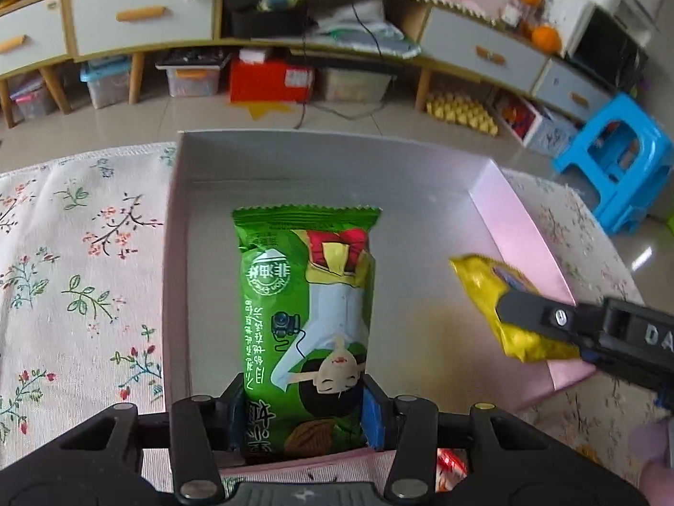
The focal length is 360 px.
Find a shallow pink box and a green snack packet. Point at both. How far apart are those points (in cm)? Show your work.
Shallow pink box: at (521, 225), depth ~ 23.2 cm
Green snack packet: at (306, 311), depth ~ 11.0 cm
Offset across the image ~ 17.7 cm
Depth offset = 23.2 - 11.0 = 12.2 cm
Straight-line distance = sqrt(offset across the image**2 + depth offset**2) = sqrt(17.7**2 + 12.2**2) = 21.5 cm
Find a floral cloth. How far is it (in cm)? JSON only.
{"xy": [43, 288], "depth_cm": 17.7}
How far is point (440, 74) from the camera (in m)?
1.021
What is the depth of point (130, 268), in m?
0.194
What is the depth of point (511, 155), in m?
0.989
